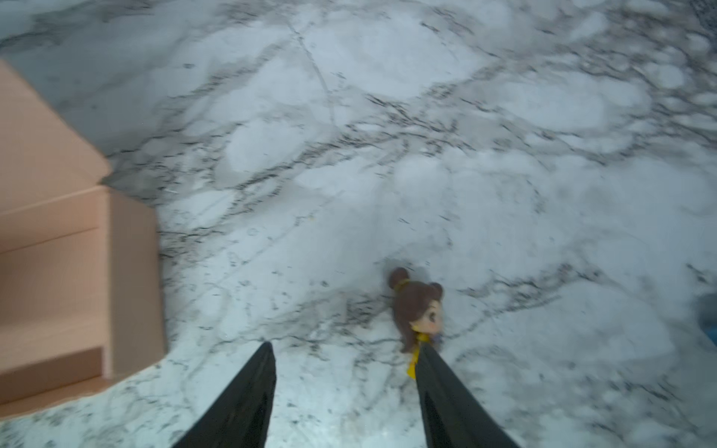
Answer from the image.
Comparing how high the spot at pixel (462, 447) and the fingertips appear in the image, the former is lower.
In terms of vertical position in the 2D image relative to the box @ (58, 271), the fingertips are further down.
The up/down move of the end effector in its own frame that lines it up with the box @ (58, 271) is 3.3 cm down.
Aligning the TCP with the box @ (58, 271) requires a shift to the left.
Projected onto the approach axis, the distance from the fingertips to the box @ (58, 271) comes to 9.0 cm.
